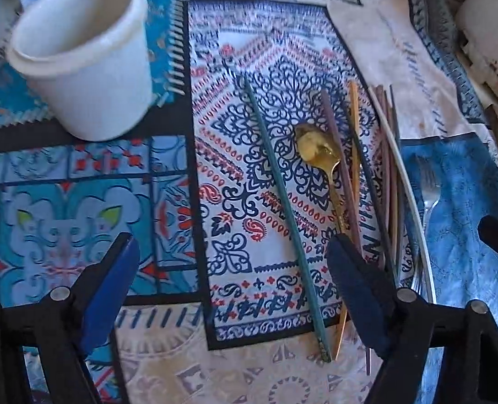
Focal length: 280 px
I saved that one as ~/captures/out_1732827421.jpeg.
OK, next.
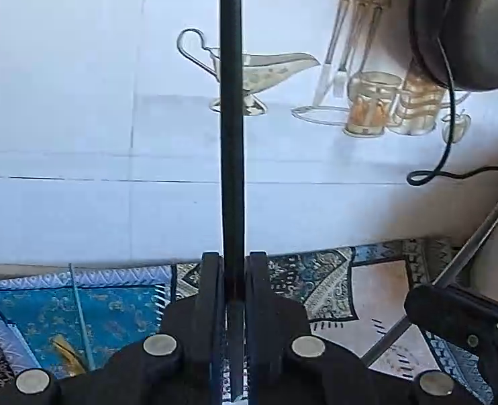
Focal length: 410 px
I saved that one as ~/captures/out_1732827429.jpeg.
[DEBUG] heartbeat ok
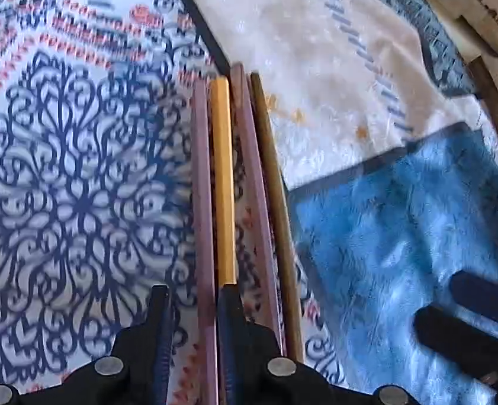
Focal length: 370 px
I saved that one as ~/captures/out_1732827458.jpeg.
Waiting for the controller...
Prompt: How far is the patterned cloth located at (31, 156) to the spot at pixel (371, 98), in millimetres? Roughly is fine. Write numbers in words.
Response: One hundred seventy-eight millimetres.

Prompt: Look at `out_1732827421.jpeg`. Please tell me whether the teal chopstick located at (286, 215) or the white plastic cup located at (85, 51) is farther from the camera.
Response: The teal chopstick.

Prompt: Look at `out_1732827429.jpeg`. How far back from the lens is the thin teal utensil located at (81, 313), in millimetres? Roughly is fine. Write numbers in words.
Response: Four hundred fifty-six millimetres.

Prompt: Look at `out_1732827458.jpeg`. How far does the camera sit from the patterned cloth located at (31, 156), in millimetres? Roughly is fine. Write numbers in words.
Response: One hundred twenty-one millimetres.

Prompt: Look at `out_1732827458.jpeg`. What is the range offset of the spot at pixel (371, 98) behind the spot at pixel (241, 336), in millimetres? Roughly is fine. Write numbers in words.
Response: One hundred seven millimetres.

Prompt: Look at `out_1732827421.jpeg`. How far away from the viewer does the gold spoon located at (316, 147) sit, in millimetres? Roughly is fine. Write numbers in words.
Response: Two hundred sixteen millimetres.

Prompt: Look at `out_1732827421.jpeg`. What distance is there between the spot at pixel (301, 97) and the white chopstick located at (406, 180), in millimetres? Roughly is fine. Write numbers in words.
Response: One hundred eighteen millimetres.

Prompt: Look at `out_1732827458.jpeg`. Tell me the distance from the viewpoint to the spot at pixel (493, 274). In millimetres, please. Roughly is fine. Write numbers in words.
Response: Two hundred thirteen millimetres.

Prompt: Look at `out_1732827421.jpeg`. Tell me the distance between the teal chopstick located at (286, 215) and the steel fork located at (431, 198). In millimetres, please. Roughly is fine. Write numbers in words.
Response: One hundred thirty-six millimetres.

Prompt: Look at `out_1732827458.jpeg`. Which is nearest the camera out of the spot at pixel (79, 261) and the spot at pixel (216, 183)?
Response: The spot at pixel (79, 261).

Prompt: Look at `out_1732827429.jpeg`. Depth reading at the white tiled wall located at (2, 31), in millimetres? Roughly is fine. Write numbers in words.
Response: Two hundred seventy-eight millimetres.

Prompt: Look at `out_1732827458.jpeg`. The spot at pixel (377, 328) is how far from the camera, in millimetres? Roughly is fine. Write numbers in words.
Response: One hundred sixty-two millimetres.

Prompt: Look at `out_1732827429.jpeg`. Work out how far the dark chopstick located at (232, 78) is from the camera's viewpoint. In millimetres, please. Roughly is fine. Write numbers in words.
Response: One hundred eight millimetres.

